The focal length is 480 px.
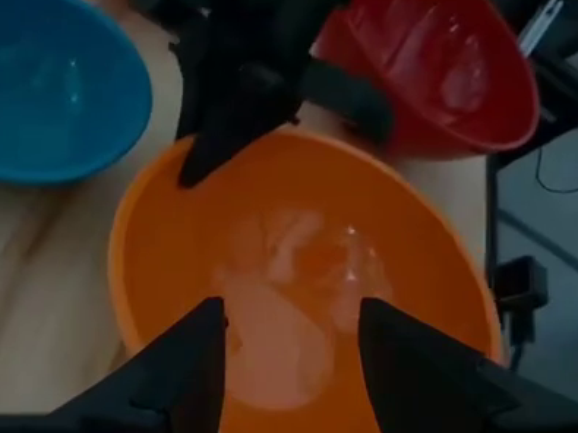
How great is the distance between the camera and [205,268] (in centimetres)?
31.5

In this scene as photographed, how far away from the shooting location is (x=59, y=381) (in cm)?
27.9

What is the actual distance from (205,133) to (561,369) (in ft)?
7.091

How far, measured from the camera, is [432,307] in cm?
31.6

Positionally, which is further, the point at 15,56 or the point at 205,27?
the point at 15,56

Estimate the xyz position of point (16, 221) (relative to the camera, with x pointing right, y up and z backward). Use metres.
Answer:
(-0.183, -0.003, -0.305)

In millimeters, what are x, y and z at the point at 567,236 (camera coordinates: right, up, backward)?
(1376, -101, -2429)

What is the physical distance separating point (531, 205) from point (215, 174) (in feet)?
7.912

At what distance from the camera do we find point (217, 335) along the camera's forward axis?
3.37 inches

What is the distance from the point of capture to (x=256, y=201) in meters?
0.331

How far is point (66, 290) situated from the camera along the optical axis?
303 millimetres

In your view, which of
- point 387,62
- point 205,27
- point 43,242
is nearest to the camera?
point 205,27

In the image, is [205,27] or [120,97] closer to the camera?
[205,27]

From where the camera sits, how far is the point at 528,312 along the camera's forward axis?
0.480m

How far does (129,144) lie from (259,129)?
0.279 ft

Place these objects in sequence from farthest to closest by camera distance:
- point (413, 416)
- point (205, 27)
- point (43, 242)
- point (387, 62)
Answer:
1. point (387, 62)
2. point (43, 242)
3. point (205, 27)
4. point (413, 416)

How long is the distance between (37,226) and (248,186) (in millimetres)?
146

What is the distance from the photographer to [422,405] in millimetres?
75

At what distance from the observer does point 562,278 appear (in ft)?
7.398

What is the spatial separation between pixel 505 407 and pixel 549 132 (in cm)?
93.8

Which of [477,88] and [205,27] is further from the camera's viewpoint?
[477,88]

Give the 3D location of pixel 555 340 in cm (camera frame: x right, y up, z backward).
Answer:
(111.5, -52.1, -202.7)

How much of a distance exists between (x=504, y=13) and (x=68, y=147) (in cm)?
59.5
